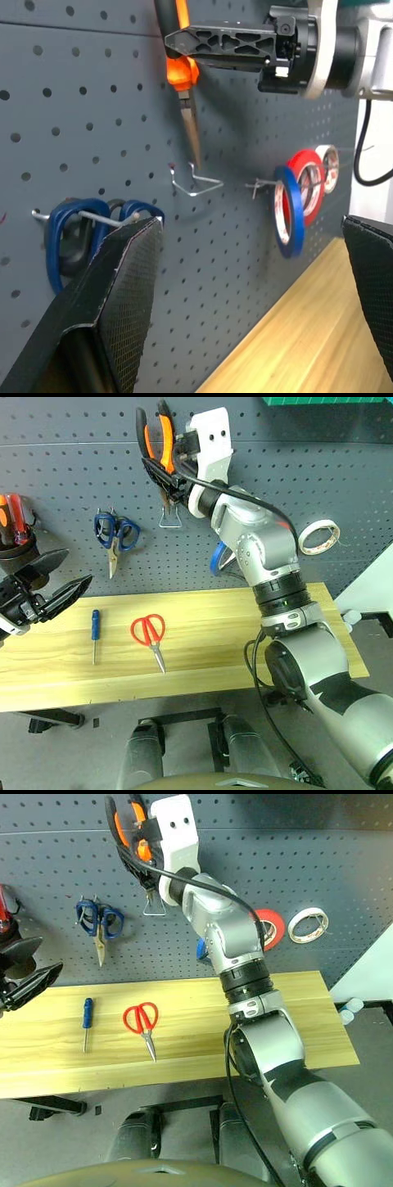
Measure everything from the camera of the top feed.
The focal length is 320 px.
please estimate depth for the spot at (106, 208)
(in inches) 9.7
Tell me the distance between the spot at (309, 24) and the spot at (169, 91). (in inches) 5.0
How far back from the lens is the spot at (332, 69)? (in inches) 9.8
The spot at (24, 262) is how far from the camera? (in inches) 8.8
Seen from the camera, which is farther off, the spot at (386, 251) or the spot at (169, 91)? spot at (169, 91)
Quick sanity check: the spot at (201, 33) more than 7 inches out from the camera? yes
Along the viewing direction, how far away is the spot at (309, 24)? (in inches) 9.1
